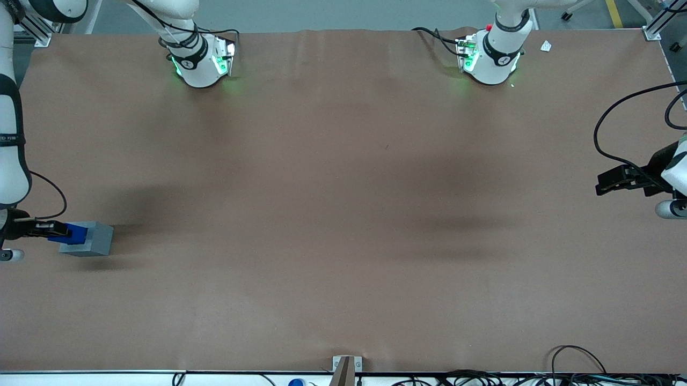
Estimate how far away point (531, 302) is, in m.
1.011
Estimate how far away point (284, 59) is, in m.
1.337
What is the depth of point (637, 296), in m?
1.007
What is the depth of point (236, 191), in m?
1.156
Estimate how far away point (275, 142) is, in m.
1.211
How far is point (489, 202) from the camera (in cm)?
112.0
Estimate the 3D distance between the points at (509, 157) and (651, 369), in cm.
68.6
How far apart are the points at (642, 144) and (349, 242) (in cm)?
103.8
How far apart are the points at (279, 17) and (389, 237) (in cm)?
203.0
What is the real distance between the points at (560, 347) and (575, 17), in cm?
240.3
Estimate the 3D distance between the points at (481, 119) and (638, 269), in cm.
64.6
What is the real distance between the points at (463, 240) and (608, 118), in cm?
69.6
